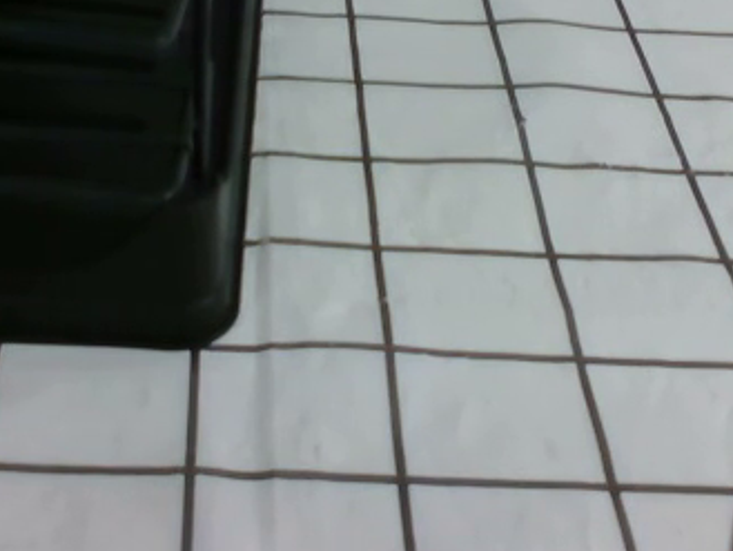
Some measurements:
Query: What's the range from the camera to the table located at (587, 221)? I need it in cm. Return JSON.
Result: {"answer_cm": 42.4}
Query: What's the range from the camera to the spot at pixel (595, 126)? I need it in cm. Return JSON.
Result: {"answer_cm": 46.3}
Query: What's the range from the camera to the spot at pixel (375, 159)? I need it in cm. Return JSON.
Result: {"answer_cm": 43.5}
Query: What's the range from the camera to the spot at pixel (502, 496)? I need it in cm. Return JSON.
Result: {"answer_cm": 34.3}
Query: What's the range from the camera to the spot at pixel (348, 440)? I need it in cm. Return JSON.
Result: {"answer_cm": 35.0}
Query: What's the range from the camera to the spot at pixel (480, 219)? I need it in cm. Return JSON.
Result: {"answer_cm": 41.9}
